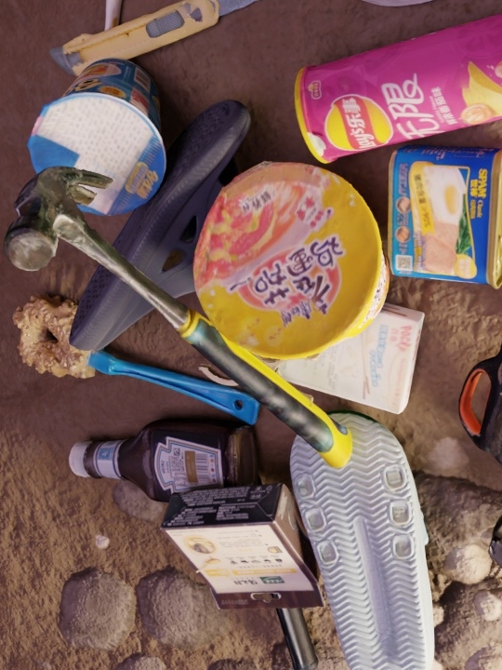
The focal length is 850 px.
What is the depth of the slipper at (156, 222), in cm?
70.9
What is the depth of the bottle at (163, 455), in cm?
81.5
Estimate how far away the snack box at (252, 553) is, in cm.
76.5
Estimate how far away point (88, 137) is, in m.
0.616
